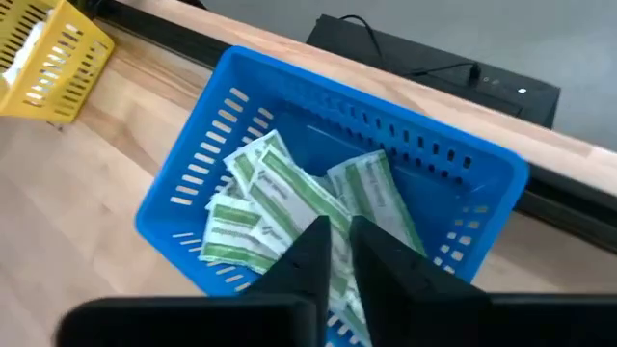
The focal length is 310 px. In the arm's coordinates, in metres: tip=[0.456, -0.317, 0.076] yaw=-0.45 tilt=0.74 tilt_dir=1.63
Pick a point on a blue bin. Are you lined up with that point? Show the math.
Blue bin: at (323, 152)
Where the gripper would land, going straight down: (387, 239)
Gap right in the picture ≈ -0.035 m
Gap up in the picture ≈ 0.054 m
Picture right, in the arm's axes = (cos(yaw), sin(yaw)) = (cos(-0.45), sin(-0.45)) = (0.900, -0.435)
Picture up, in the arm's axes = (-sin(yaw), cos(yaw)) = (0.435, 0.900)
Move = gap right · picture right + gap up · picture up = -0.035 · (0.900, -0.435) + 0.054 · (0.435, 0.900) = (-0.008, 0.064) m
Target = tip + move = (0.456, -0.317) + (-0.008, 0.064) = (0.448, -0.253) m
Length of the move = √((-0.008)² + 0.064²) = 0.064 m
Lined up (within 0.02 m)? 0.064 ≥ 0.02, so no
